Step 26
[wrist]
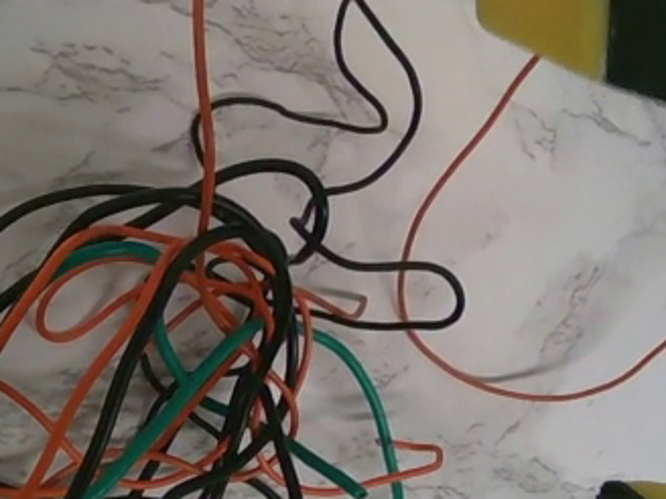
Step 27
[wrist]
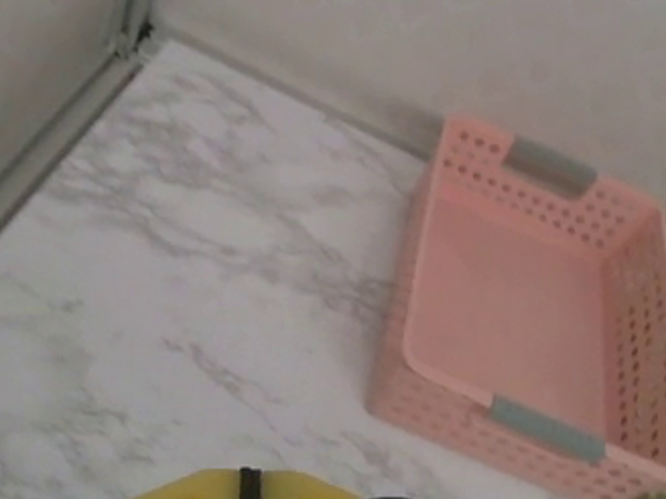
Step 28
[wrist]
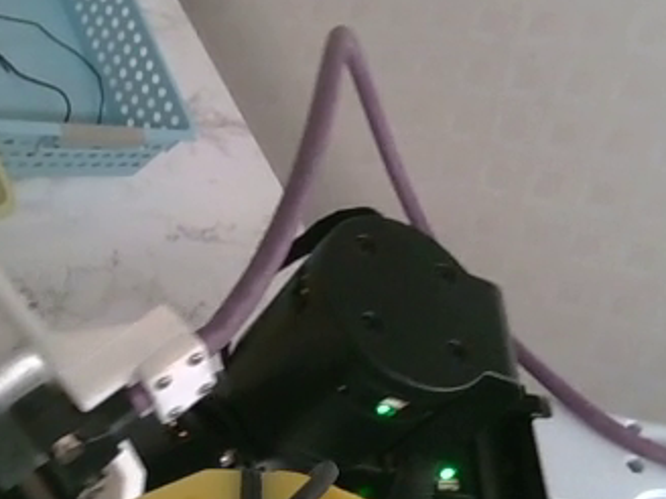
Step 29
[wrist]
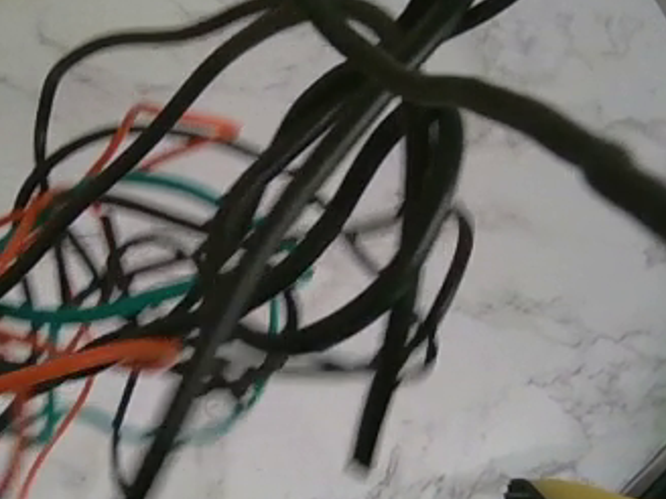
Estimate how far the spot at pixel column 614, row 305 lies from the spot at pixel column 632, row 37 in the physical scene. About 23.7cm apart.
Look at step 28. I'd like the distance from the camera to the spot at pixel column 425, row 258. Looks like 23.7cm.
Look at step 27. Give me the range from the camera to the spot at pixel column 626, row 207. It's roughly 73.4cm from the lens.
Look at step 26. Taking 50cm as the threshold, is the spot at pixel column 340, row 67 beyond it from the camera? no
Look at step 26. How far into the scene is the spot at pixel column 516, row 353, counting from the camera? 25.8cm.
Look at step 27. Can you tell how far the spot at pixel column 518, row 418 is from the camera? Maybe 51.3cm.
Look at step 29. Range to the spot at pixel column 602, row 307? About 52.4cm.
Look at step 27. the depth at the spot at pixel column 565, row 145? The depth is 78.1cm.
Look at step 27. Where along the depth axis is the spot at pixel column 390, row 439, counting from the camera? Its depth is about 56.7cm.
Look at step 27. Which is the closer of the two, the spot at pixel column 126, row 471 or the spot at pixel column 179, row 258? Should be the spot at pixel column 126, row 471.
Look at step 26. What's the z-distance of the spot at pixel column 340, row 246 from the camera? 22.0cm, roughly.
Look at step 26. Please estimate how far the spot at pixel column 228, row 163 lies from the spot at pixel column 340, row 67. approx 4.5cm
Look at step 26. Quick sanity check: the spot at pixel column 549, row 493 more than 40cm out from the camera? no
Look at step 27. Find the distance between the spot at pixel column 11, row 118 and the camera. The spot at pixel column 11, row 118 sits about 62.2cm away.
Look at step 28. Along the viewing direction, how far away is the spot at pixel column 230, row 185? 81.2cm from the camera.
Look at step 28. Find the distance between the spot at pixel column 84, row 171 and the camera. Close to 65.3cm.
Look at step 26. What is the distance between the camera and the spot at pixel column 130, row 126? Its depth is about 18.6cm.
